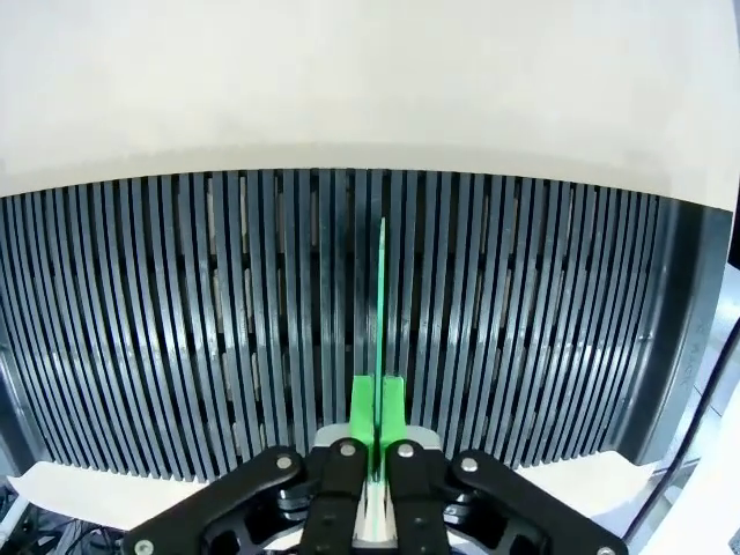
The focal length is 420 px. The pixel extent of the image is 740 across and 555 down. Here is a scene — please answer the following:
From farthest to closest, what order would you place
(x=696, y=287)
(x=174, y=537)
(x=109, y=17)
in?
(x=696, y=287)
(x=109, y=17)
(x=174, y=537)

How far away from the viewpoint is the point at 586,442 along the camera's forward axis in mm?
240

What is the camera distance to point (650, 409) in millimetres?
219

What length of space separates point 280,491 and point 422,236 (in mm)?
132

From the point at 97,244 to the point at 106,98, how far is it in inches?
3.04

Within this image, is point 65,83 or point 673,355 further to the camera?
point 673,355

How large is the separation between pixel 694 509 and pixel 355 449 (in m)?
0.55

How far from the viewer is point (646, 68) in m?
0.19

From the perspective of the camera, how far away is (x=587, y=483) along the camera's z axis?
0.29 m

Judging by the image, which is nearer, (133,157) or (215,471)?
(133,157)

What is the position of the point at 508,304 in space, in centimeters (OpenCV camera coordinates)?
(7.0, 0.8, 20.3)

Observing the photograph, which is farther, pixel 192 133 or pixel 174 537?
pixel 192 133

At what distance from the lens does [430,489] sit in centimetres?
8.9

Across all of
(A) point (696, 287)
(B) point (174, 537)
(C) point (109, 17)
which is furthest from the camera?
(A) point (696, 287)

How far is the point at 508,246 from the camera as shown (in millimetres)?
192

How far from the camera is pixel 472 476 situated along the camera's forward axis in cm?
9.4

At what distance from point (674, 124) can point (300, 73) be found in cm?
23.4

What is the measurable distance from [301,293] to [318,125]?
81 millimetres

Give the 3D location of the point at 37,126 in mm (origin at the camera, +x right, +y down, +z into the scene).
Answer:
(-188, -91, 166)

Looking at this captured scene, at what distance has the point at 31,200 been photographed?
159 millimetres

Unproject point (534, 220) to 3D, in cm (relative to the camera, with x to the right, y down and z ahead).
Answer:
(8.0, -3.3, 18.9)

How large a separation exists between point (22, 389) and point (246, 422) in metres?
0.15

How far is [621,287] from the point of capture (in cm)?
20.6
